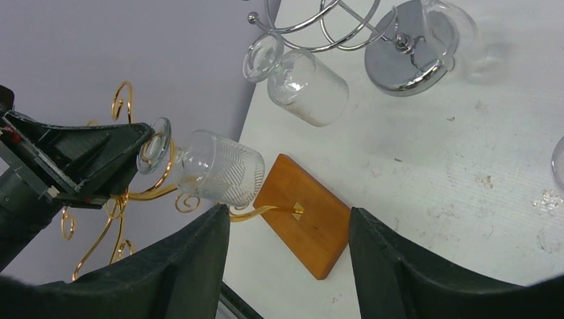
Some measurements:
what's the gap in depth from the surface at (474, 217) to the surface at (246, 119) 16.1 inches
How far away from the viewer does the surface at (557, 231) sit? 14.1 inches
Seen from the camera, which is farther off, the surface at (489, 212) or the surface at (217, 8)? The surface at (217, 8)
How far off is the surface at (68, 121) from whoever took this picture? 23.5 inches
What's the camera depth reading for the surface at (308, 273)? 23.0 inches
Give an estimate of the distance between the surface at (557, 231) and the surface at (217, 8). 26.7 inches
What is the distance between the surface at (246, 119) and the surface at (68, 121), measured point to point? 14.2 inches
how far between the surface at (474, 217) and the surface at (489, 212) 0.7 inches
